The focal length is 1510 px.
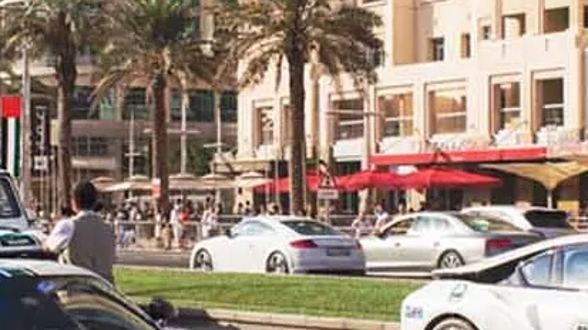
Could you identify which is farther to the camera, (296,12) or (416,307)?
(296,12)

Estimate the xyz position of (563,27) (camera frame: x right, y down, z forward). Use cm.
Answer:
(1100, -563, 6136)

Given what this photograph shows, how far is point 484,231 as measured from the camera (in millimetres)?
29992

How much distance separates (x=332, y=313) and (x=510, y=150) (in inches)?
1602

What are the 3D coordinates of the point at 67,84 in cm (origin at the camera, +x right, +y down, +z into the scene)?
(-823, -292, 5576)

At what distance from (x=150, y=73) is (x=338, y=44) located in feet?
40.4

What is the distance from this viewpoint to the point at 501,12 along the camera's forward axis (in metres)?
63.3

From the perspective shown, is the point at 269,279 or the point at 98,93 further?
the point at 98,93

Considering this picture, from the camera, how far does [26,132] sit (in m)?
38.7

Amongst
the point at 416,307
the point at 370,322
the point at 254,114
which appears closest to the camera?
the point at 416,307

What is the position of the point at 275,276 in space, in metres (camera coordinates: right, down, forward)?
(-0.31, 1.88, 25.33)

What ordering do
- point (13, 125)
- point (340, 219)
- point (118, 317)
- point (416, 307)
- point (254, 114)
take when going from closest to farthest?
point (118, 317), point (416, 307), point (13, 125), point (340, 219), point (254, 114)

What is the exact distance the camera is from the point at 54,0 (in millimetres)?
54457

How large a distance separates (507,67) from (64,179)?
59.4 ft

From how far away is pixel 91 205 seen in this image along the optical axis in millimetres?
12898

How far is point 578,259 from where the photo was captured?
10.6 metres

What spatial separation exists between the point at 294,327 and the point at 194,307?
9.04ft

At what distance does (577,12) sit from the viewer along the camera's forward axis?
59.9m

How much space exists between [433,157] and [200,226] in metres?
15.4

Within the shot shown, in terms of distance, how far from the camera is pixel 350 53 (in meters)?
48.9

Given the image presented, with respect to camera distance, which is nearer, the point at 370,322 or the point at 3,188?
the point at 370,322

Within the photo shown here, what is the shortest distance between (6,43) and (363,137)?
1619 cm

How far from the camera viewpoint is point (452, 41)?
68056 mm
